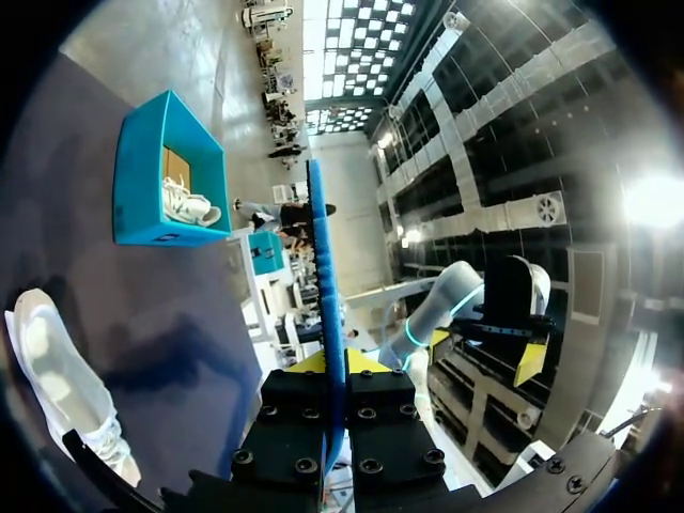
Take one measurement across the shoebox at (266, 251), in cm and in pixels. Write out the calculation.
True size: about 28.0 cm
Edges: (262, 232), (271, 271)
Apparent size = sqrt((271 - 262)^2 + (271 - 232)^2) = 40 px
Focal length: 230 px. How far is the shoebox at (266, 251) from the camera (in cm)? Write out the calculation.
Depth = focal length * true size / apparent size = 230 * 28.0 / 40 = 161.0 cm
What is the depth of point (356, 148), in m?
8.521
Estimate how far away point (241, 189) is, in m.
3.909
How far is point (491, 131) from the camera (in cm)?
435.5
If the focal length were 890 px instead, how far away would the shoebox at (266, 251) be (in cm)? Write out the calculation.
Depth = focal length * true size / apparent size = 890 * 28.0 / 40 = 623.0 cm
